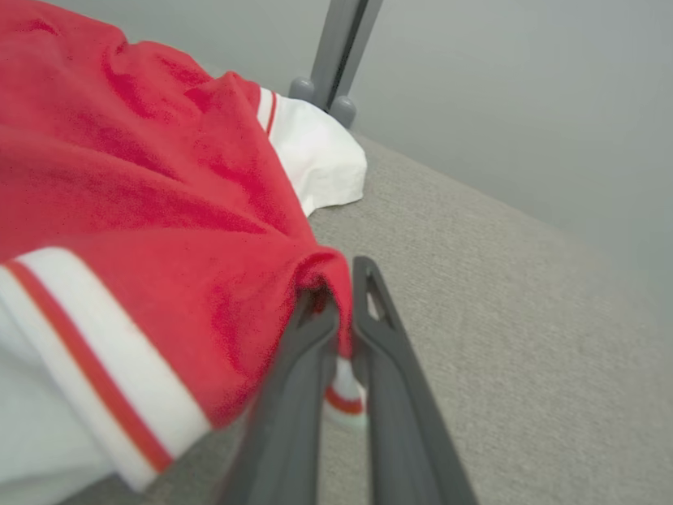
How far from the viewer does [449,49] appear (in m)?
0.505

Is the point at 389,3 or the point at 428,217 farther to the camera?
the point at 389,3

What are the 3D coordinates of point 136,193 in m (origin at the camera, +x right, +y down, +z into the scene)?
(-0.089, -0.026, 0.179)

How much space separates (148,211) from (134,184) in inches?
0.51

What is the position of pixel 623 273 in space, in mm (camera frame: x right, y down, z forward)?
(255, 18, 341)

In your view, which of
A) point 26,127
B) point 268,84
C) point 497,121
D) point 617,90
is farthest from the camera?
point 268,84

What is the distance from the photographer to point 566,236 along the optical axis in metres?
0.351

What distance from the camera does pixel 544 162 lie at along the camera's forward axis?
555mm

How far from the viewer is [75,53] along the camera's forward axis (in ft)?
0.785

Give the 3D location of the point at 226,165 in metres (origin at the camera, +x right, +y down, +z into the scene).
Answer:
(-0.059, -0.047, 0.216)

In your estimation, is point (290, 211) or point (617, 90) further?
point (617, 90)

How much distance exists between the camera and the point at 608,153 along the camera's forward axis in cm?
51.7

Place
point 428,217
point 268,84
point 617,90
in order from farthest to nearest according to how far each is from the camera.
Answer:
point 268,84
point 617,90
point 428,217

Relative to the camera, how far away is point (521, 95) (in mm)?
510

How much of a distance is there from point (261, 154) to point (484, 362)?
0.558 ft

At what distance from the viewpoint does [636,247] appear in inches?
23.06

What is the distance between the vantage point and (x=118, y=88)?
0.241m

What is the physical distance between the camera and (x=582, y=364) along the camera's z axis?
0.813 feet

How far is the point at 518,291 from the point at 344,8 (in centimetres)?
44.5

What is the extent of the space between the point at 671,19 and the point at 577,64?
99 mm

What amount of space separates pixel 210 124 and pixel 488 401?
0.727ft

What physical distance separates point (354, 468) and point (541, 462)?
0.337 ft

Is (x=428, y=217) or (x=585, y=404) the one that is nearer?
(x=585, y=404)
